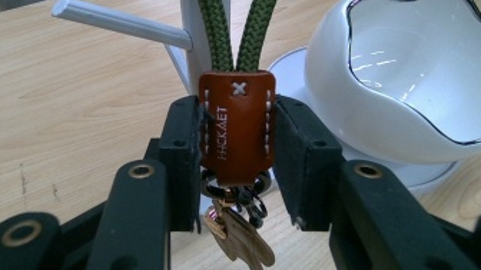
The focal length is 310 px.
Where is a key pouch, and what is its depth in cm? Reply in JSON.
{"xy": [235, 93], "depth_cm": 9.5}
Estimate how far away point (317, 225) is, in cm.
8.1
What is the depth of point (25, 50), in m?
0.35
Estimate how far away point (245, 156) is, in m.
0.10
